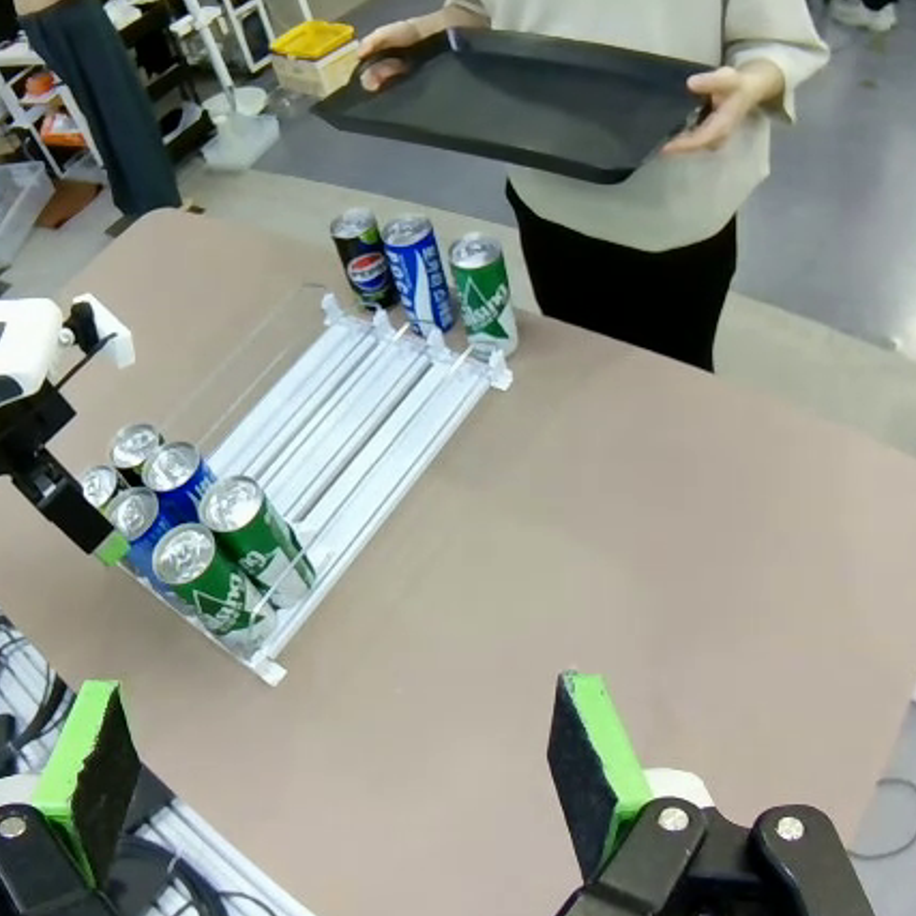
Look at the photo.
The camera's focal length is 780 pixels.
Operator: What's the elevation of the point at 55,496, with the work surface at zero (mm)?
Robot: 256
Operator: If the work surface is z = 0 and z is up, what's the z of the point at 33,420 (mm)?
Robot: 292
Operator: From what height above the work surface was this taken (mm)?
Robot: 583
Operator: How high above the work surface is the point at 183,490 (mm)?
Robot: 134
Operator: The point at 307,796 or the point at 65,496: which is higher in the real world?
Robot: point at 65,496
